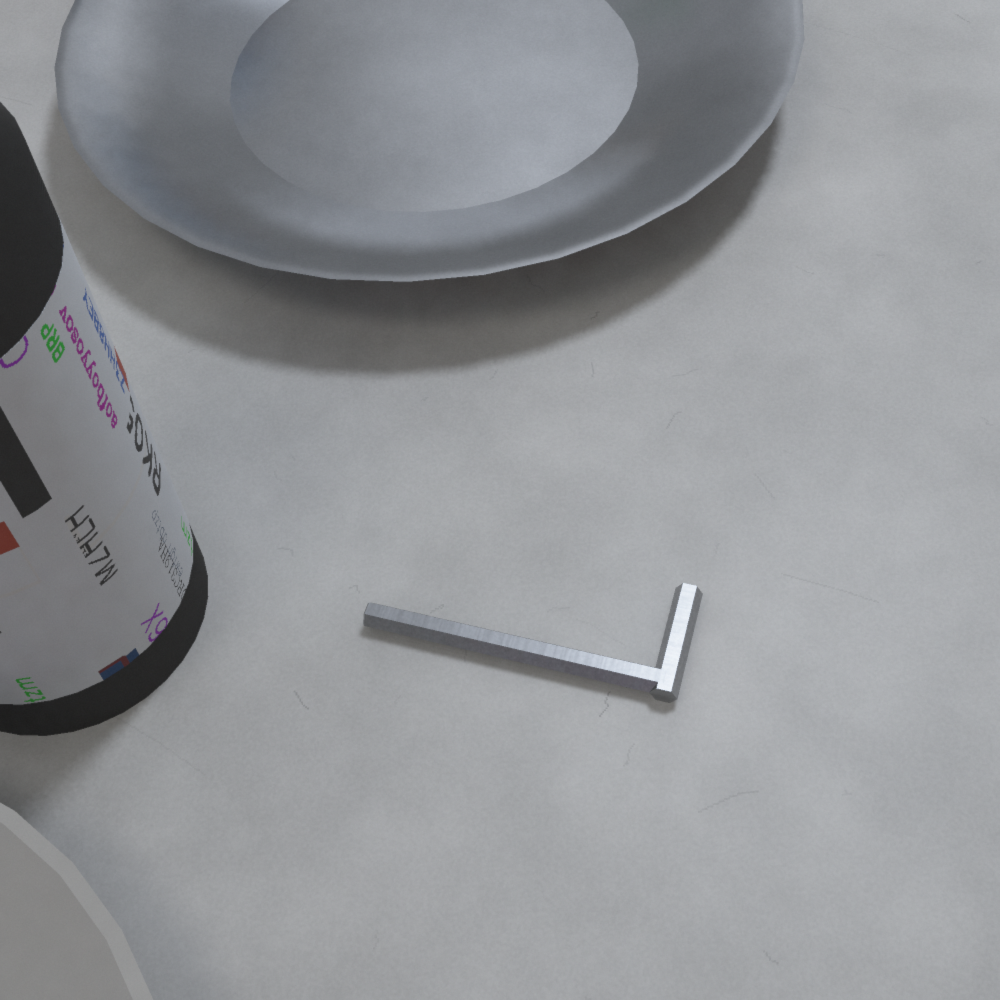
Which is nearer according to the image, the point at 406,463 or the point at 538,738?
the point at 538,738

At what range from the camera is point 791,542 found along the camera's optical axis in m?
0.306

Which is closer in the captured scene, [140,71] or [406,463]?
[406,463]

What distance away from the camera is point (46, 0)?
44.5cm

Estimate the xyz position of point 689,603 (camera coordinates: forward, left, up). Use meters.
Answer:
(0.292, -0.041, -0.022)

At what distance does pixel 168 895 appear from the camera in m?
0.266

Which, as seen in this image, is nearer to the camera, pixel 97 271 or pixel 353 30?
pixel 97 271

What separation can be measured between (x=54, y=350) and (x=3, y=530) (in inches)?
1.35

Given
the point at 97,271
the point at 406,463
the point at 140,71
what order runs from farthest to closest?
1. the point at 140,71
2. the point at 97,271
3. the point at 406,463

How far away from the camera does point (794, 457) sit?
320mm

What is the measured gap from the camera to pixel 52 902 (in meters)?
0.243

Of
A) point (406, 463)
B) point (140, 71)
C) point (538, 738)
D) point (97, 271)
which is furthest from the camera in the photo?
point (140, 71)

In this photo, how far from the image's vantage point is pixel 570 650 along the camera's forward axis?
28.7 centimetres

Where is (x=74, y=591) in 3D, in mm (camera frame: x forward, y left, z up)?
(254, 80, -17)

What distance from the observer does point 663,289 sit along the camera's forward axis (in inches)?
13.94

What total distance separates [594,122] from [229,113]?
10.8 centimetres

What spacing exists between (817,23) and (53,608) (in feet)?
0.973

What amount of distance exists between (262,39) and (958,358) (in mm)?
233

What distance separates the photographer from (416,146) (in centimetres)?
38.6

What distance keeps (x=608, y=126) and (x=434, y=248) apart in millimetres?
76

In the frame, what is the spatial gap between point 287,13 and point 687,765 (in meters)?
0.279

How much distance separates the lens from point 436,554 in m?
0.309

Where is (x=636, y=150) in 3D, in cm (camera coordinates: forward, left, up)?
(37.3, -3.8, 9.7)
